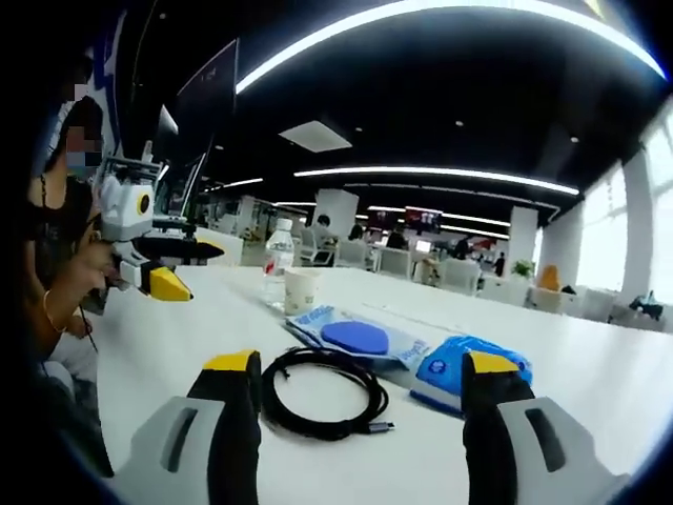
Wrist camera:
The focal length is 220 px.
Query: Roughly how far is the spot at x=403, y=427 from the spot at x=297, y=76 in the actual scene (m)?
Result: 3.33 m.
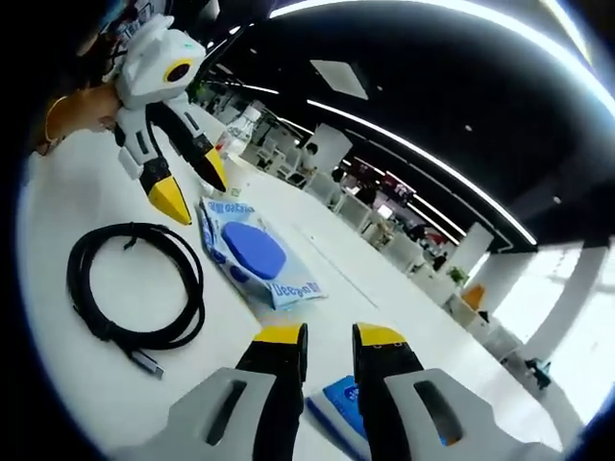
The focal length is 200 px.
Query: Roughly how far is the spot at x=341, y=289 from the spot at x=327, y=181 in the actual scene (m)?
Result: 3.40 m.
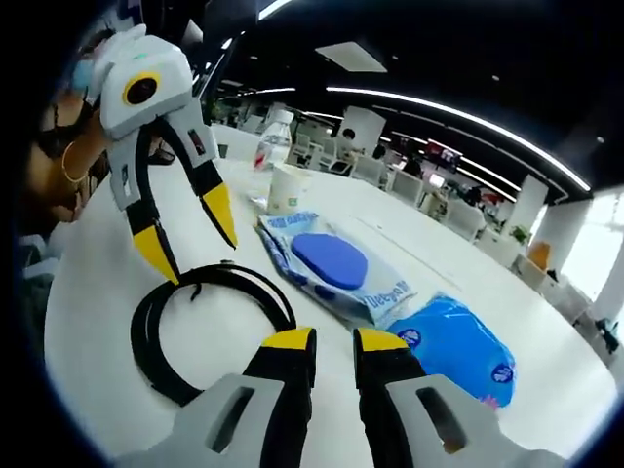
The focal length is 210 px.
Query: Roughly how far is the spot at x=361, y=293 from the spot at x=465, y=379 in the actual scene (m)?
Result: 0.14 m.
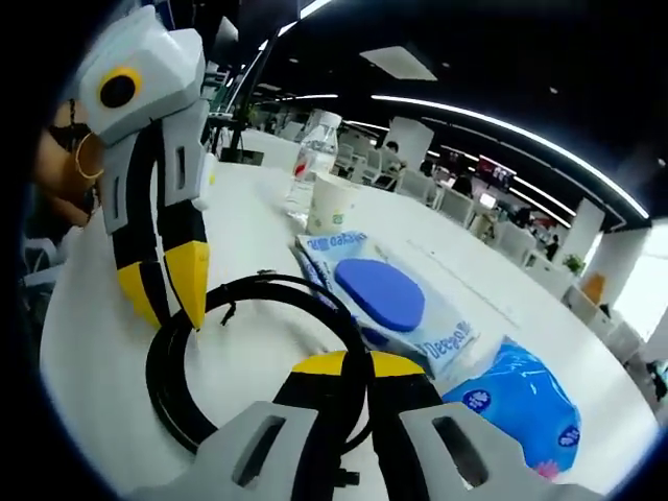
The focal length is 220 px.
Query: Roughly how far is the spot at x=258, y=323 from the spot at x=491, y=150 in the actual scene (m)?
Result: 5.16 m.
